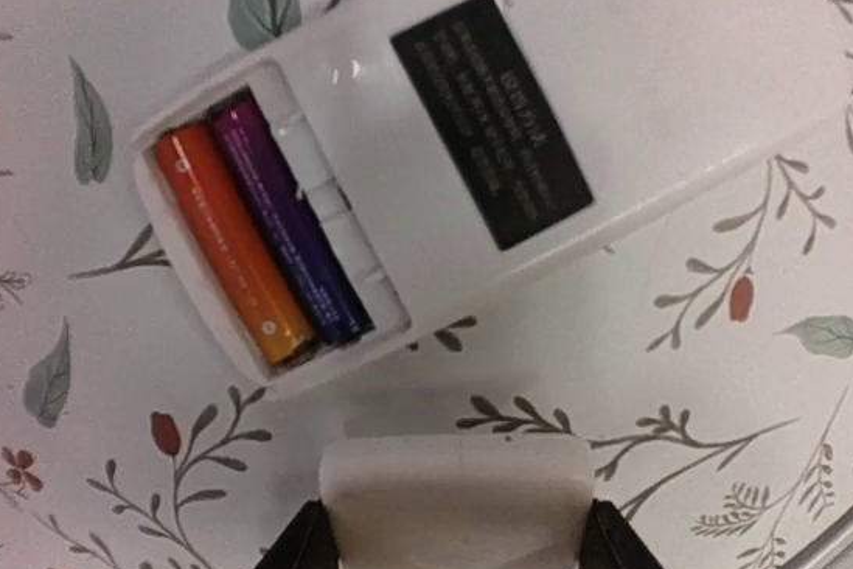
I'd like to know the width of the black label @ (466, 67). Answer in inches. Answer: 0.7 in, roughly.
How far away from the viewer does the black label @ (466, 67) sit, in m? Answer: That's 0.076 m.
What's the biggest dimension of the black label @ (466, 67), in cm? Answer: Best guess, 3.7 cm.
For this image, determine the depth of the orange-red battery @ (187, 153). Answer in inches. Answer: Its depth is about 3.1 in.
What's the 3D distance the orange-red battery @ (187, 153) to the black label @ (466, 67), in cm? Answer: Around 4.7 cm.
